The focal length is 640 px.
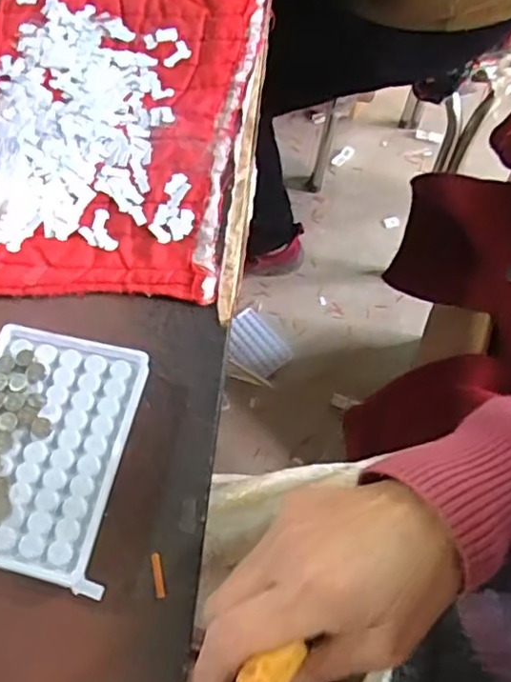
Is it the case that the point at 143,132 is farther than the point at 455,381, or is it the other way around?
the point at 455,381

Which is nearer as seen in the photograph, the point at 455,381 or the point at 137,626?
the point at 137,626

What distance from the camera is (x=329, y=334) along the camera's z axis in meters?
1.209

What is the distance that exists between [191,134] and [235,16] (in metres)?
0.133

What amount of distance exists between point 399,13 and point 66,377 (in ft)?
1.993

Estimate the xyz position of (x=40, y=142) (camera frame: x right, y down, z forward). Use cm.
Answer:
(-16.3, -15.0, 46.4)

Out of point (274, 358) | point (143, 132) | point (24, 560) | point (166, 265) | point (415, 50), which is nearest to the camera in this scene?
point (24, 560)

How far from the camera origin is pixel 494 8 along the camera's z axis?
0.735 metres

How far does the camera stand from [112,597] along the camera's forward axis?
34.8 cm

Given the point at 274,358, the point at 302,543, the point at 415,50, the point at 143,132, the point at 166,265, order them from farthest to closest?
1. the point at 274,358
2. the point at 415,50
3. the point at 143,132
4. the point at 166,265
5. the point at 302,543

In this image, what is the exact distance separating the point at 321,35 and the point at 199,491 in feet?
2.118

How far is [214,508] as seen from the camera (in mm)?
478

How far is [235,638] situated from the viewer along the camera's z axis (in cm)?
26.4

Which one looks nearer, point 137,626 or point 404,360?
point 137,626

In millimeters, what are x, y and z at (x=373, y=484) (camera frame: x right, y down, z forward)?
(56, 69, 318)

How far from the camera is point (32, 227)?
43.4cm

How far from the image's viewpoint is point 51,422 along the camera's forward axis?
1.194ft

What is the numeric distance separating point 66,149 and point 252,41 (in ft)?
0.596

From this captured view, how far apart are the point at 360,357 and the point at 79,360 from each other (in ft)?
2.849

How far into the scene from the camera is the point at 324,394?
1.171 metres

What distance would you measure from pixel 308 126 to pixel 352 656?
1.303 m

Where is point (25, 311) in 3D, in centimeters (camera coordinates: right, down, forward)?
(-15.2, -1.9, 41.3)

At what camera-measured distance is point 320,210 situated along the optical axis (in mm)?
1315
